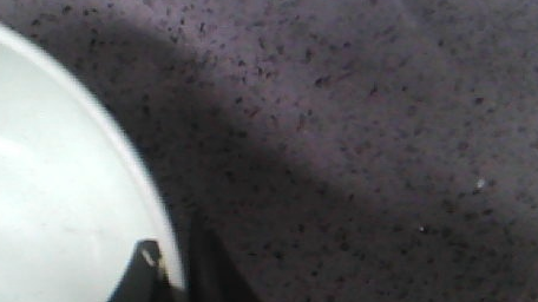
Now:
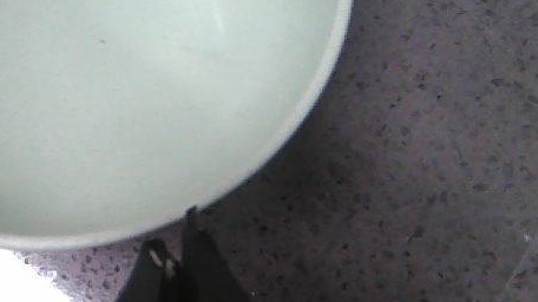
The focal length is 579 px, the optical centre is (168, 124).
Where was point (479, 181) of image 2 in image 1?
out of view
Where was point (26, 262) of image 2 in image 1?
out of view
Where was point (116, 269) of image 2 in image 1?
out of view
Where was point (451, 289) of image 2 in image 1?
out of view
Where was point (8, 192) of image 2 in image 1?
out of view
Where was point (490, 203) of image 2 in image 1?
out of view
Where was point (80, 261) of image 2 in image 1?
out of view
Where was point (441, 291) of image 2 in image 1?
out of view
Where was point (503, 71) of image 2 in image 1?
[428, 217]
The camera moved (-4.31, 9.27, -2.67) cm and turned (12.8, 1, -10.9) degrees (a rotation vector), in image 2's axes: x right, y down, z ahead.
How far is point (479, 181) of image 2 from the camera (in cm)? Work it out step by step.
Same point in image 1: out of view, so can't triangulate
Depth ≈ 17.5 cm
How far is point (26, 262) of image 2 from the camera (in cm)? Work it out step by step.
Same point in image 1: out of view, so can't triangulate
Depth ≈ 17.5 cm
